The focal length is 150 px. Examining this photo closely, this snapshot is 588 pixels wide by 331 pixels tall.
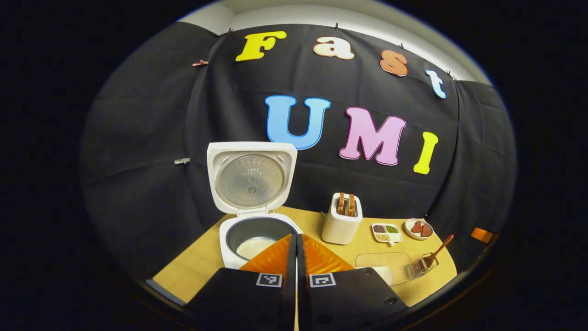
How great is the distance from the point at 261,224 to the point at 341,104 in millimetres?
685

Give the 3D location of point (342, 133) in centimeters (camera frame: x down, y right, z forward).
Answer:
(-19.9, 23.2, 67.3)

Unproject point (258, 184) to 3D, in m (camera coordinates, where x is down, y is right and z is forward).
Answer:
(0.049, -0.104, 0.412)

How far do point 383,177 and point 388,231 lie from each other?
32.6cm

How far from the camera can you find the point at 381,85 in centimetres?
55.0

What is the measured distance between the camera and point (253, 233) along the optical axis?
433mm

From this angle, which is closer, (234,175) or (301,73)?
(234,175)

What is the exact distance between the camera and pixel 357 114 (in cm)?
63.1

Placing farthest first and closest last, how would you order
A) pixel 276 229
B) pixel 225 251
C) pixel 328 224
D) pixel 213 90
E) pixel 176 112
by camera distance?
pixel 213 90
pixel 176 112
pixel 328 224
pixel 276 229
pixel 225 251

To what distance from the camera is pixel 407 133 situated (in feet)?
1.919

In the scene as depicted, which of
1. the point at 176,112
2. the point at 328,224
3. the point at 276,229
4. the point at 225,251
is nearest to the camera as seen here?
the point at 225,251

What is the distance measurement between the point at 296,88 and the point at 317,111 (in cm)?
18.6

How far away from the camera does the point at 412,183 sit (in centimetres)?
64.9

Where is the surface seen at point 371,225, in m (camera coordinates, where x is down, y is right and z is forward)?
(0.332, 0.395, 0.630)

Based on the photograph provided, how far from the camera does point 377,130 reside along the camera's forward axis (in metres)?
0.630

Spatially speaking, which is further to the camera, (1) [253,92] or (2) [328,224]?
(1) [253,92]

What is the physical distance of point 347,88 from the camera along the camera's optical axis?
1.977ft

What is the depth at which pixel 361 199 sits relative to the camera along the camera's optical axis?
2.388 ft

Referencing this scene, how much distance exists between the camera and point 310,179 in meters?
0.754

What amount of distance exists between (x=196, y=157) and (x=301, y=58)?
89.6cm

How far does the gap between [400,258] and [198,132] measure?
1.252 metres

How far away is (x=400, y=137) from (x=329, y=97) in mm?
437

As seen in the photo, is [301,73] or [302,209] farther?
[302,209]
